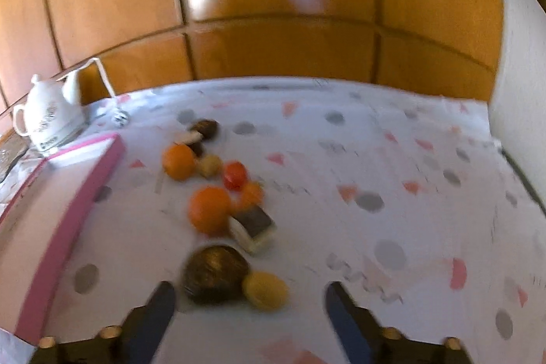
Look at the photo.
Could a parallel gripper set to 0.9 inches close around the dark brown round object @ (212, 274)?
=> Nope.
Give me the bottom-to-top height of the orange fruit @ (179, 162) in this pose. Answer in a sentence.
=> Its top is 1.3 inches up.
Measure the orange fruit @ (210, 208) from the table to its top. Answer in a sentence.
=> It stands 1.2 inches high.
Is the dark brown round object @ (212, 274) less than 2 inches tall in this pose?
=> Yep.
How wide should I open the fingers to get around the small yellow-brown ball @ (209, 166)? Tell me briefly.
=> About 1.1 inches.
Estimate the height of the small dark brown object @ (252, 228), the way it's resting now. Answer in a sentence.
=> It's 1.1 inches tall.
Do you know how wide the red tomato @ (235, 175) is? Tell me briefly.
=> Close to 1.0 inches.
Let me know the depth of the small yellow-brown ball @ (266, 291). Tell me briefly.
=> Around 5.7 inches.
